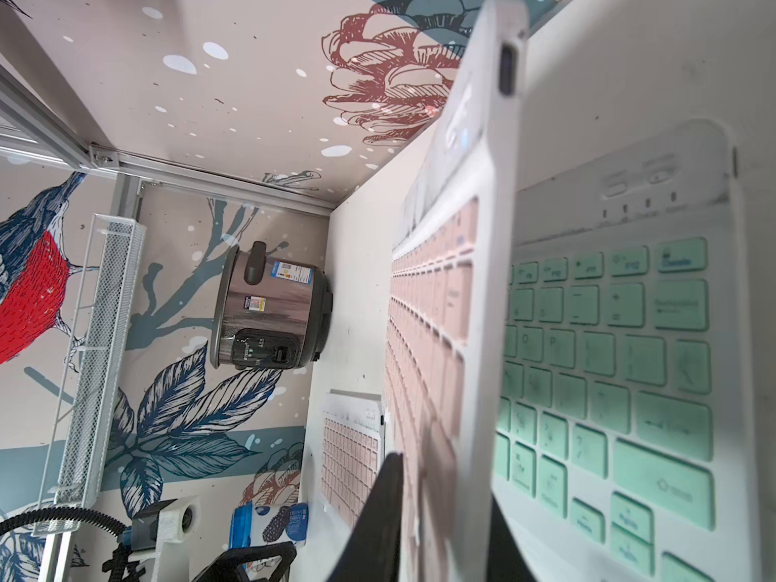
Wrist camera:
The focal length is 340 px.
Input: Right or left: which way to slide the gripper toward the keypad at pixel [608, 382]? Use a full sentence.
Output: To bring the tool in line with the keypad at pixel [608, 382], nudge it right.
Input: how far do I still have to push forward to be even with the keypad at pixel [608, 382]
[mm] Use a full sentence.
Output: Depth-wise, along the approach, the keypad at pixel [608, 382] lies in front of the fingers by 33 mm.
